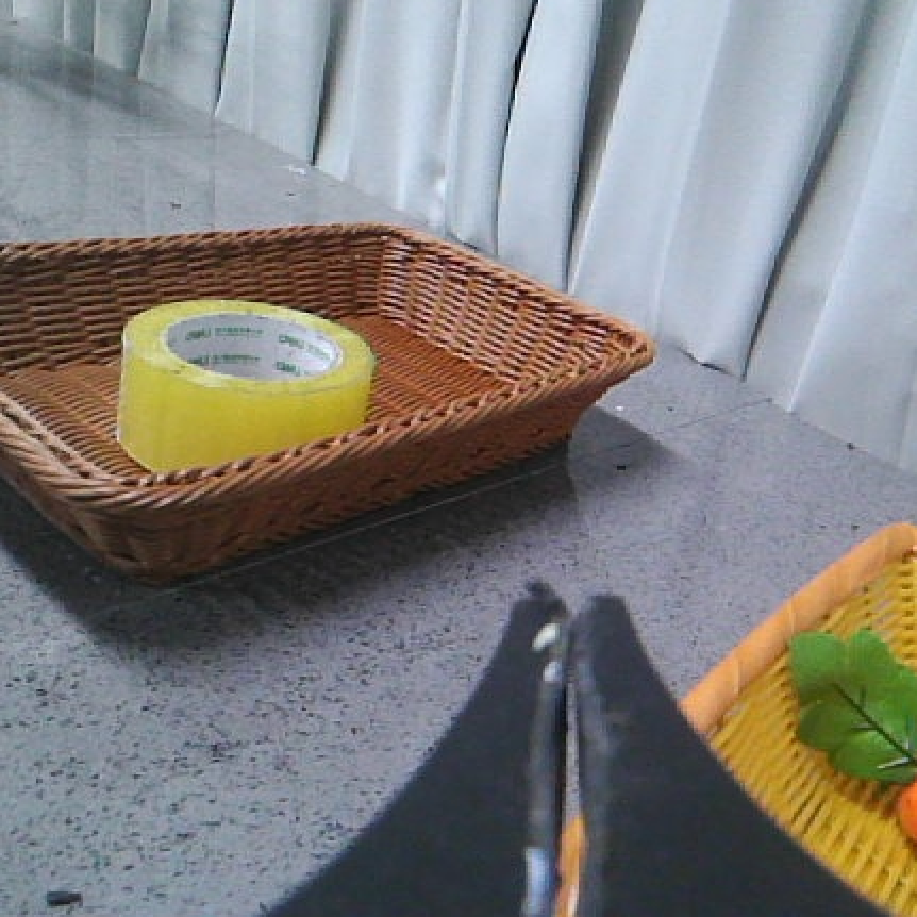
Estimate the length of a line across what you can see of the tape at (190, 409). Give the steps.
Physical size ≈ 10.5 cm
Edges: (120, 386), (369, 386)
Size in pixels = 369 - 120 = 249 px
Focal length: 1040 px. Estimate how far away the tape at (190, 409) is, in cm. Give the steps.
Depth = focal length × physical size / size in pixels = 1040 × 10.5 / 249 = 43.9 cm
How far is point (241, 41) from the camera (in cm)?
110.6
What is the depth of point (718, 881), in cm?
6.4
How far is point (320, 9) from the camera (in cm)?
102.3
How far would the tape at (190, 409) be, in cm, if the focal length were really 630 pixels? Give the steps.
Depth = focal length × physical size / size in pixels = 630 × 10.5 / 249 = 26.6 cm
